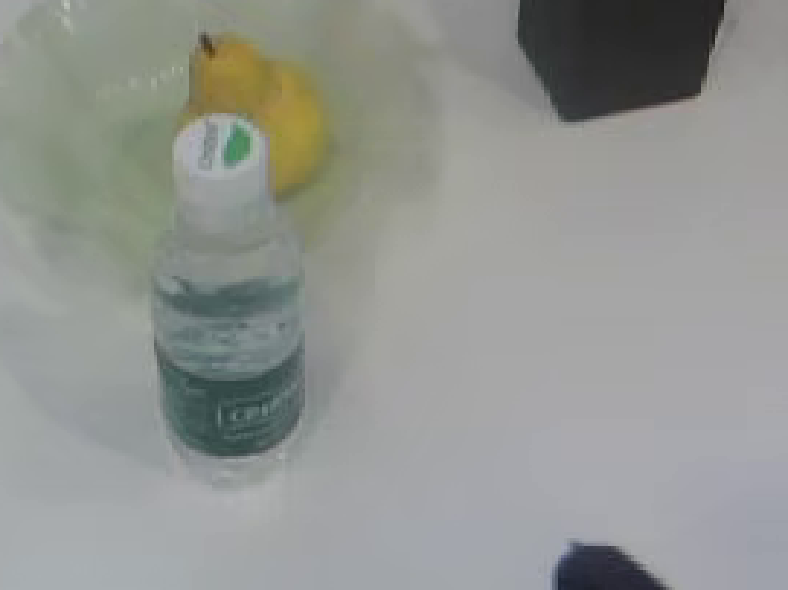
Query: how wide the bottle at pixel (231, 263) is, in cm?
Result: Maybe 5.5 centimetres.
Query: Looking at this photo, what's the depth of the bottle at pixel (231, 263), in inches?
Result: Maybe 19.8 inches.
